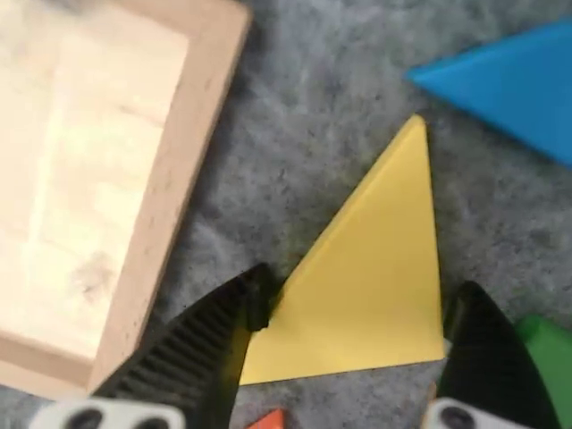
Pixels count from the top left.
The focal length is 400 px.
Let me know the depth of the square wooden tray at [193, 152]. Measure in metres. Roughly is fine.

0.22 m.

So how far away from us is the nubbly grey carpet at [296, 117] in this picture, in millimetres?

229 mm.

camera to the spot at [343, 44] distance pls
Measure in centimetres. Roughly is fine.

21 cm.

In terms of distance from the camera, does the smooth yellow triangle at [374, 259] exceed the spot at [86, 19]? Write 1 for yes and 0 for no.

1

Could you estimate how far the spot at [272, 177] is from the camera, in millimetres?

244 mm.

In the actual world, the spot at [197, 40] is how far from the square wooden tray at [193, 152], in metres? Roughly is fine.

0.06 m.

